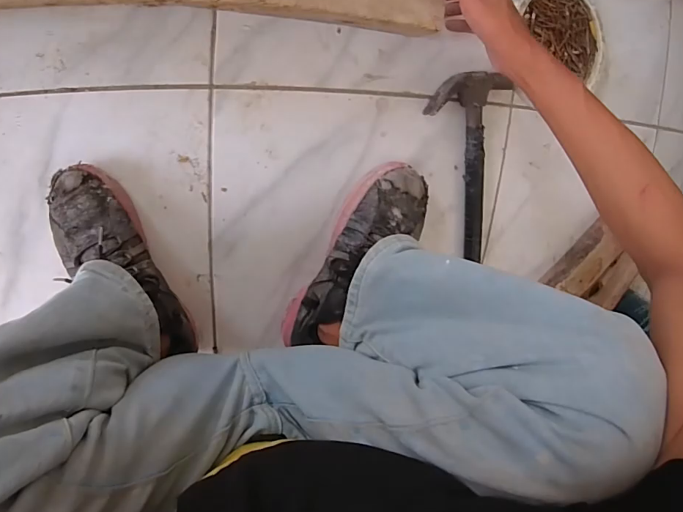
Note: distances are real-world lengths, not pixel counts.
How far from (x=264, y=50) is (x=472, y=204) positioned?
341 millimetres

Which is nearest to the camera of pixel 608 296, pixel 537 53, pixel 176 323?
pixel 537 53

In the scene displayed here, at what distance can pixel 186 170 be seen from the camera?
19.20 inches

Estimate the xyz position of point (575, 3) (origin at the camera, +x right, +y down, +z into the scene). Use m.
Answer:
(0.349, -0.351, 0.518)

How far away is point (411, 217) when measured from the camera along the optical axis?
55.0 centimetres

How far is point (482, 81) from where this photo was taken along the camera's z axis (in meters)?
0.51

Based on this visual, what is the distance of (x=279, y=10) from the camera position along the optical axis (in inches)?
15.08

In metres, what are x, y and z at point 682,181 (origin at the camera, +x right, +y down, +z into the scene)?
(0.759, -0.135, 0.786)

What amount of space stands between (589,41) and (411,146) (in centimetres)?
34.2

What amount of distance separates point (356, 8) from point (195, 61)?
18.2 centimetres

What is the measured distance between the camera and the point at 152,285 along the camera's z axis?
43.9 cm

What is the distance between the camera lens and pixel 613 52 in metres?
0.60

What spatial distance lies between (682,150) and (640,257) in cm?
71.0

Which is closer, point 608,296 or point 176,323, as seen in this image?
point 176,323

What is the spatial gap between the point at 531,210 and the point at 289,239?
38.5 cm

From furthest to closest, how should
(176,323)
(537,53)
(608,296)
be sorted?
(608,296) > (176,323) > (537,53)

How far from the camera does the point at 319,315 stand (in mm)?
519

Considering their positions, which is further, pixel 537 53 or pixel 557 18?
pixel 557 18

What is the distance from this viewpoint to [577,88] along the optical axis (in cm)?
34.5

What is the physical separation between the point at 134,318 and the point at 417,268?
9.89 inches

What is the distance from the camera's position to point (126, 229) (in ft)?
1.48

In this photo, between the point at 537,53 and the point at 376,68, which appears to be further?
the point at 376,68

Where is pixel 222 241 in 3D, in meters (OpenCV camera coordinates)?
(-0.144, -0.016, 0.539)
